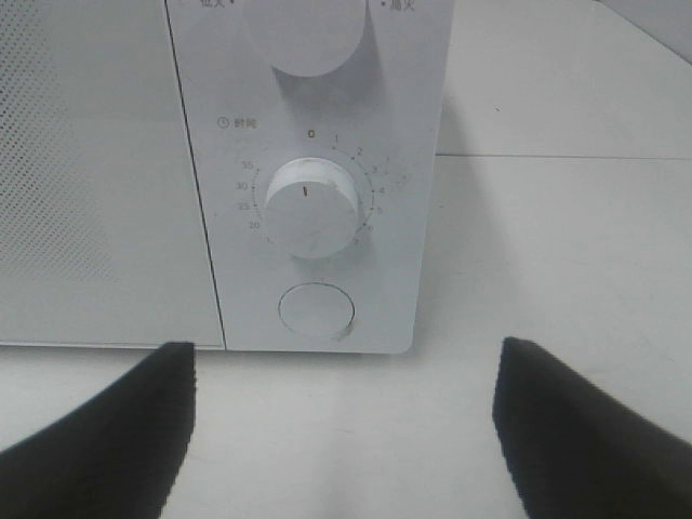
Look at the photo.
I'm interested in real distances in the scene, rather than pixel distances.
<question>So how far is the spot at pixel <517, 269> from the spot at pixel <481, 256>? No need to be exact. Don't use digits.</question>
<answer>Twenty-four millimetres.</answer>
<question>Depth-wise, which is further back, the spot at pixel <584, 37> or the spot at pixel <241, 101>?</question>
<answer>The spot at pixel <584, 37>.</answer>
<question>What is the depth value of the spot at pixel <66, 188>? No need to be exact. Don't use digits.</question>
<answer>Two hundred eighteen millimetres.</answer>
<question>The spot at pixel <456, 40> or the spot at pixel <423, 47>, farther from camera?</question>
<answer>The spot at pixel <456, 40>.</answer>
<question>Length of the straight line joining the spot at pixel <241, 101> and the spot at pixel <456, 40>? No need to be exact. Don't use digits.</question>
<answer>Six hundred fourteen millimetres.</answer>
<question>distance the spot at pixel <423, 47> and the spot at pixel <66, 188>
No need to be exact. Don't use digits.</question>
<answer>One hundred forty-nine millimetres.</answer>
